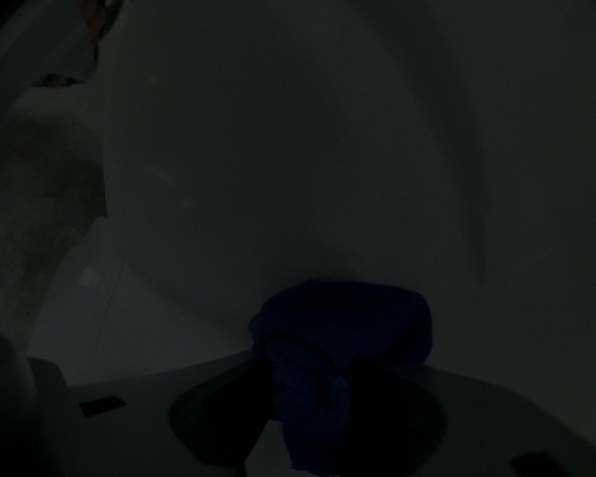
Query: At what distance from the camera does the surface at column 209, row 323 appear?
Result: 8.3cm
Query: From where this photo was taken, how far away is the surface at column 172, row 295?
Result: 8.3cm
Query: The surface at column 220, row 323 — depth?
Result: 8.3cm
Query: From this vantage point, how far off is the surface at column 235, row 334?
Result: 8.3cm
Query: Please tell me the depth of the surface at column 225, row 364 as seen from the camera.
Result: 6.9cm
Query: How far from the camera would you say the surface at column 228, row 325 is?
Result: 8.3cm
